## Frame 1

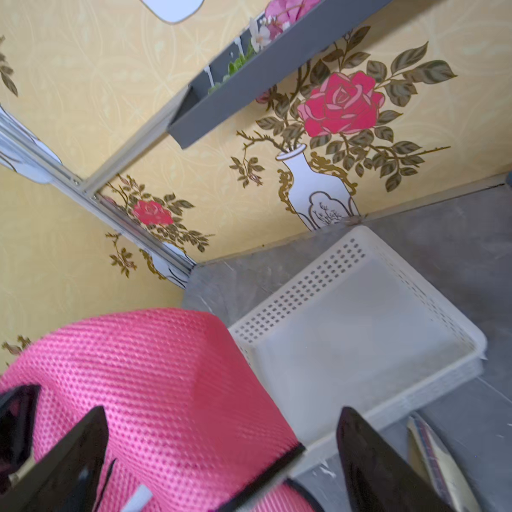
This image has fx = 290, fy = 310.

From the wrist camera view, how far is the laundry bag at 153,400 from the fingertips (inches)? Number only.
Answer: 2.8
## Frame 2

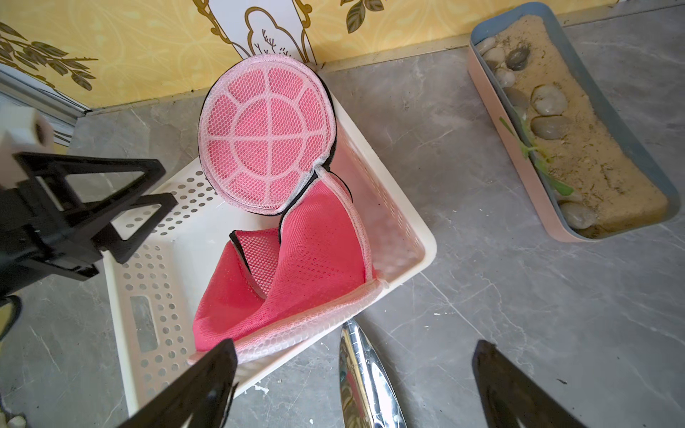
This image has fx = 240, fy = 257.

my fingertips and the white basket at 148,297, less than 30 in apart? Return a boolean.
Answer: True
